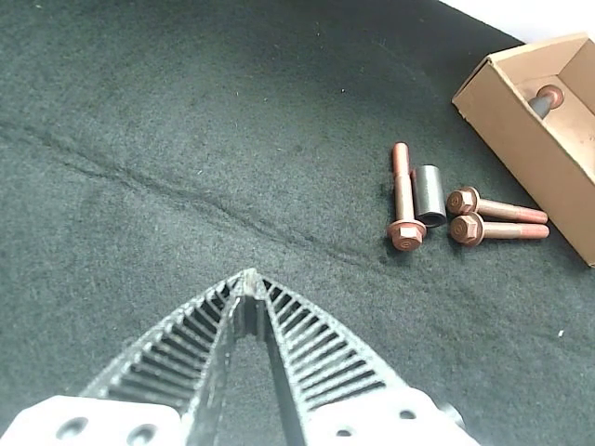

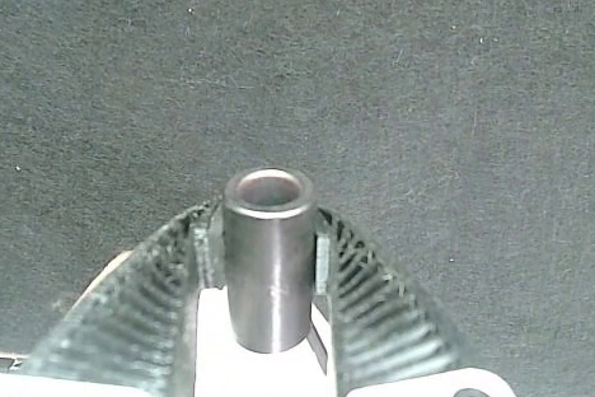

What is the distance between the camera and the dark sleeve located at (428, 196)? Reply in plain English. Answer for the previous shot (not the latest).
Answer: Roughly 9.3 inches.
